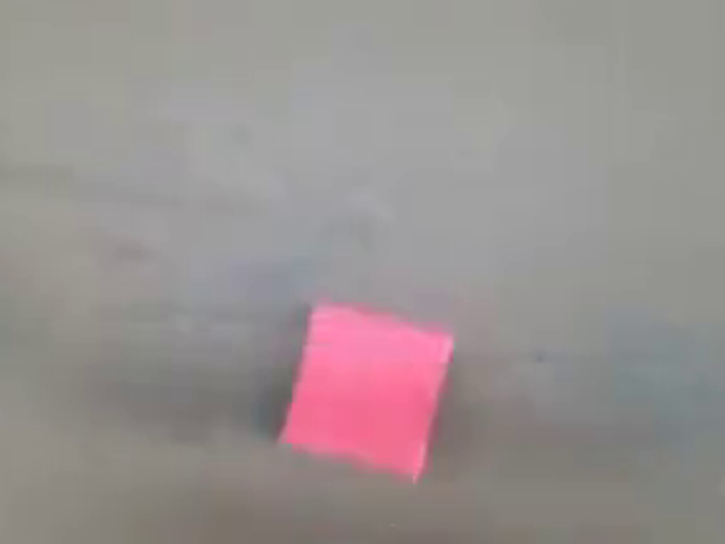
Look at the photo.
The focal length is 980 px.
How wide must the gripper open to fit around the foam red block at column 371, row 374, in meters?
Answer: 0.06 meters
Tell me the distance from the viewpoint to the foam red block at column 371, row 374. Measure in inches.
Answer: 16 inches
